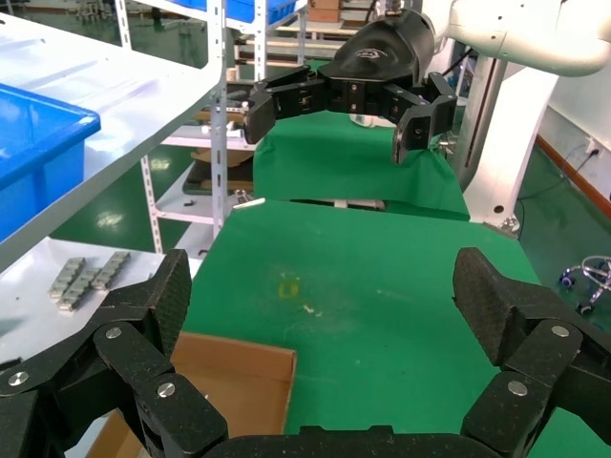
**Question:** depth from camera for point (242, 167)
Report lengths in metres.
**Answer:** around 1.64 m

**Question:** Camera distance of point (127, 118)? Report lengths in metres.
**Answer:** around 0.51 m

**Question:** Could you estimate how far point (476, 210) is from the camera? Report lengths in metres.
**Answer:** around 1.98 m

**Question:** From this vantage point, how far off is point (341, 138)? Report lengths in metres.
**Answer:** around 1.34 m

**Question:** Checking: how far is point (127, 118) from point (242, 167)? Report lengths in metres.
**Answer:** around 1.13 m

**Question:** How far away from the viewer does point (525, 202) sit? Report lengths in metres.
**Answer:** around 2.77 m

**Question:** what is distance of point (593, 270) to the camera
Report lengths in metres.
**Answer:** around 2.04 m

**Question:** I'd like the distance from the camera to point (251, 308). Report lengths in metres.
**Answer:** around 0.64 m

